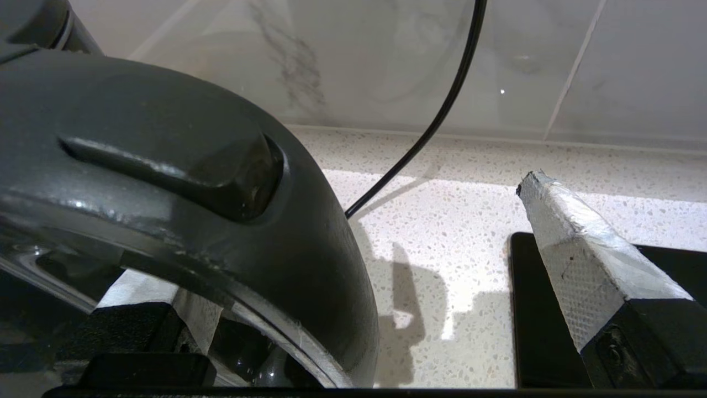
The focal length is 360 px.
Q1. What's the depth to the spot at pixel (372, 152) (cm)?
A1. roughly 34.1 centimeters

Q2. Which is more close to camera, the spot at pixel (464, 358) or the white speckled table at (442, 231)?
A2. the spot at pixel (464, 358)

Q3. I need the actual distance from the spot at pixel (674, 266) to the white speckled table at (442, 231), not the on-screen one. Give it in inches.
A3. roughly 6.7 inches

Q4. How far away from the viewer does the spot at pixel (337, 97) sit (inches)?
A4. roughly 12.2 inches

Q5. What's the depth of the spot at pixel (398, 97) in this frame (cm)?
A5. roughly 29.8 centimeters

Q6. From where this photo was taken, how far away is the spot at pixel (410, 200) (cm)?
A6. roughly 33.2 centimeters

